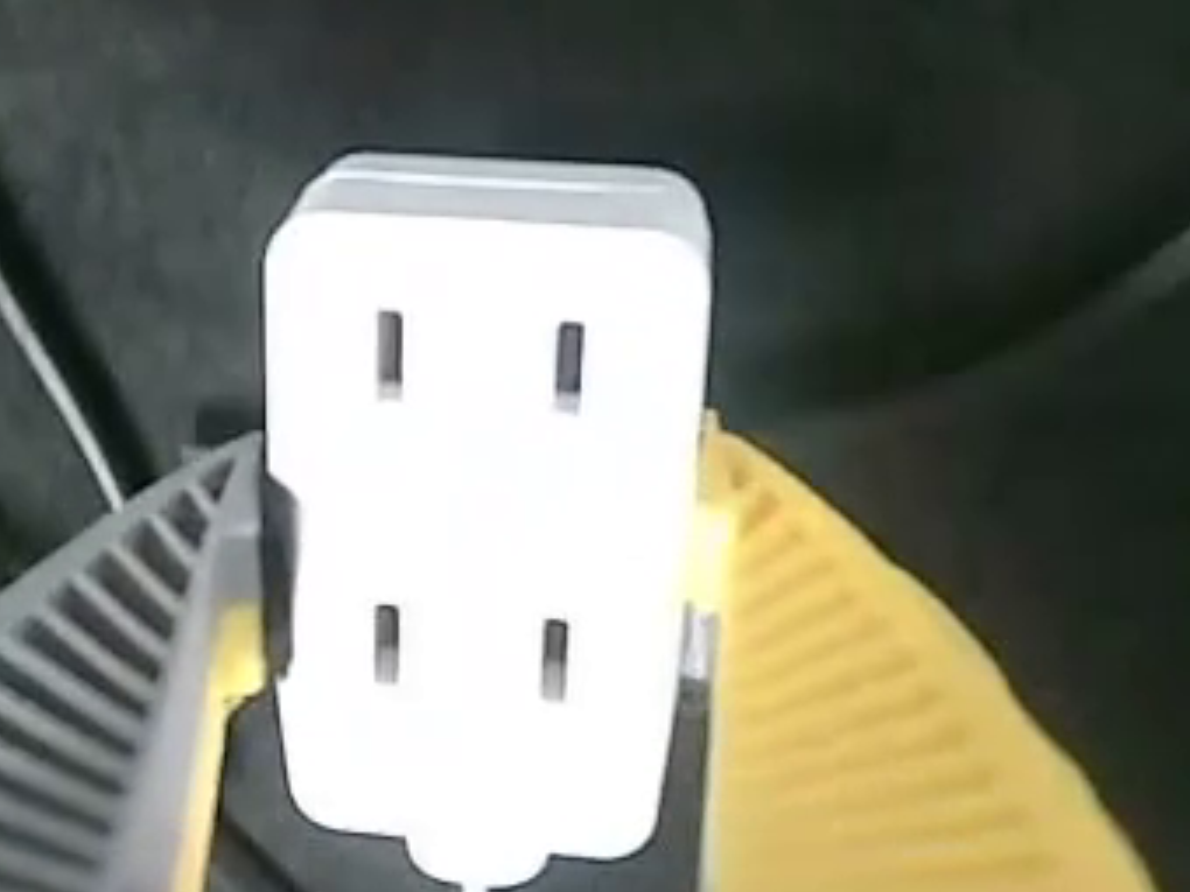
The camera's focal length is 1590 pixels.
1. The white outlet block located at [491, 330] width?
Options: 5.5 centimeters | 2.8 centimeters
2.8 centimeters
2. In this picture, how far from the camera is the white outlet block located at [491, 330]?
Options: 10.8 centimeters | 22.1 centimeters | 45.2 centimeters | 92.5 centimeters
10.8 centimeters
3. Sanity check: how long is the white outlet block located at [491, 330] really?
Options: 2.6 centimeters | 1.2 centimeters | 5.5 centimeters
5.5 centimeters
